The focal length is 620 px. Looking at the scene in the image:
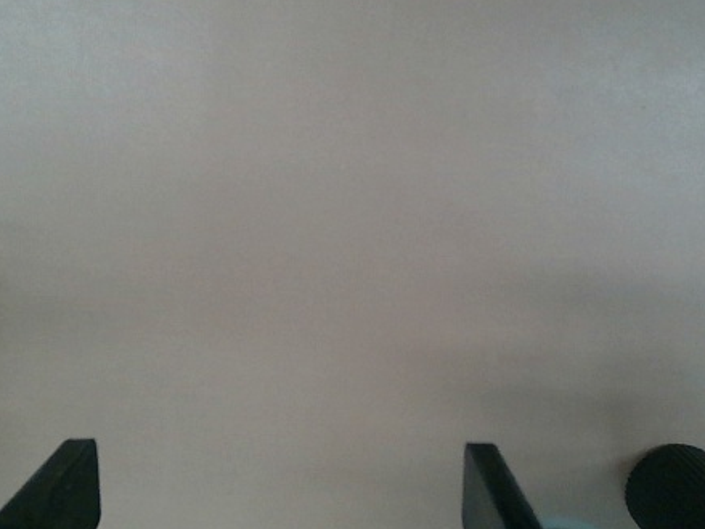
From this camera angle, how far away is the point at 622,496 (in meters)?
0.610

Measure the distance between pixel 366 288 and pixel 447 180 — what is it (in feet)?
0.388

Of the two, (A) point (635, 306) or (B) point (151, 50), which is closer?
(B) point (151, 50)

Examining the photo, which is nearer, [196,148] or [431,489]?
[196,148]

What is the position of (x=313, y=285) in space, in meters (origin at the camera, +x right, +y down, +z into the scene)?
(-0.035, 0.018, 0.557)

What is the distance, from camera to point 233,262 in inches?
21.70

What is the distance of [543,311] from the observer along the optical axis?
56.9 centimetres

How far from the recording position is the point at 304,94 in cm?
52.3

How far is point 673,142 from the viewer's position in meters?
0.542

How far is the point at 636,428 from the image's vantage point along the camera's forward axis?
596 millimetres

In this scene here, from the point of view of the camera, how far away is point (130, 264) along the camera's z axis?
0.549m

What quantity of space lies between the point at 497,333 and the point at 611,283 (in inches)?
4.36

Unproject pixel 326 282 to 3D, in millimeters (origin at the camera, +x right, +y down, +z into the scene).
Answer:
(-23, 15, 557)

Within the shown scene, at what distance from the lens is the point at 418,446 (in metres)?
0.592

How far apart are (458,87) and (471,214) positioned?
110mm

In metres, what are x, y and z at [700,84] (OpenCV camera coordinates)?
(0.298, -0.154, 0.532)

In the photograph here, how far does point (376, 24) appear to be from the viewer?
51.3cm

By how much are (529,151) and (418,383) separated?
0.230 m

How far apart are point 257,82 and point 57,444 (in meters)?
0.385

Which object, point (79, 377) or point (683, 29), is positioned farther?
point (79, 377)

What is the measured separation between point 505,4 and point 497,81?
0.208 ft
